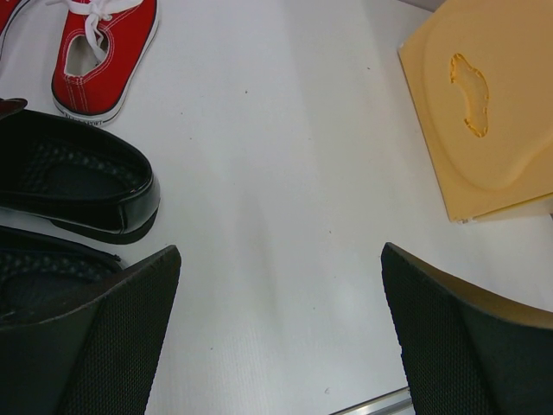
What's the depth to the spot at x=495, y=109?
about 480 millimeters

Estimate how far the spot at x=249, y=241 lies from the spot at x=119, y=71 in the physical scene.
about 227 millimeters

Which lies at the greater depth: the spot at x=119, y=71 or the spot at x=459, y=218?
the spot at x=459, y=218

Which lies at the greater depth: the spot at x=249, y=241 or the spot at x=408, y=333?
the spot at x=249, y=241

